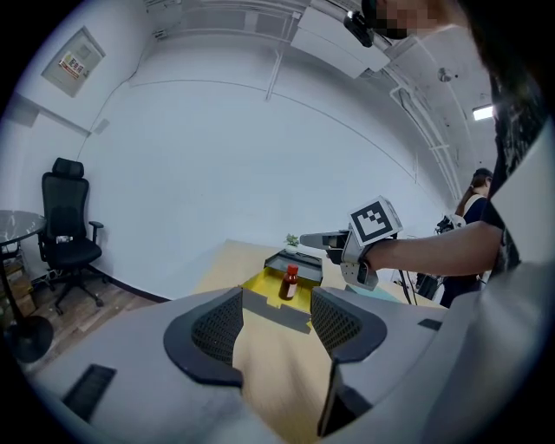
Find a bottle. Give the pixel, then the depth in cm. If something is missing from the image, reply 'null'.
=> <288, 283>, 34.9 cm
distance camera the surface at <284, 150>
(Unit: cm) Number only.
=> 102.7
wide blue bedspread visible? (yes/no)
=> No
